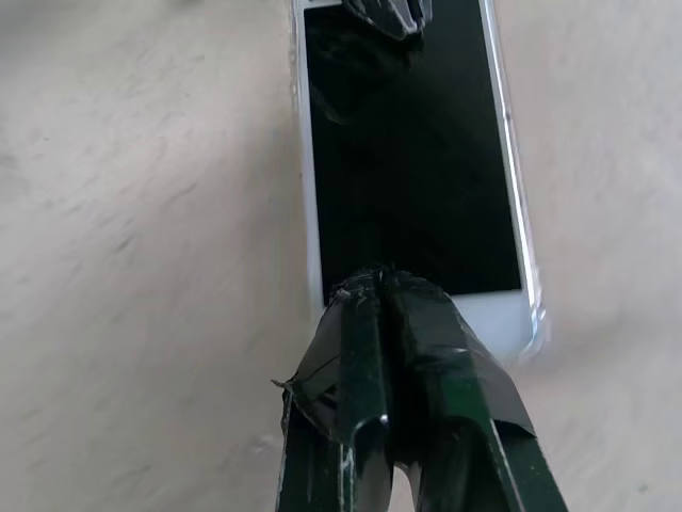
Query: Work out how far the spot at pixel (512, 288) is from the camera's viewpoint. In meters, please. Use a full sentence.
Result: The distance from the camera to the spot at pixel (512, 288) comes out to 0.104m.
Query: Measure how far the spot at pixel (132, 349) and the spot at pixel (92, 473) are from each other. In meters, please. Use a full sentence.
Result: Measured in 3D, the distance from the spot at pixel (132, 349) to the spot at pixel (92, 473) is 0.029m.
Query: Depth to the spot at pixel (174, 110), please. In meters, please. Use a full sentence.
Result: From where the picture was taken, the spot at pixel (174, 110) is about 0.114m away.
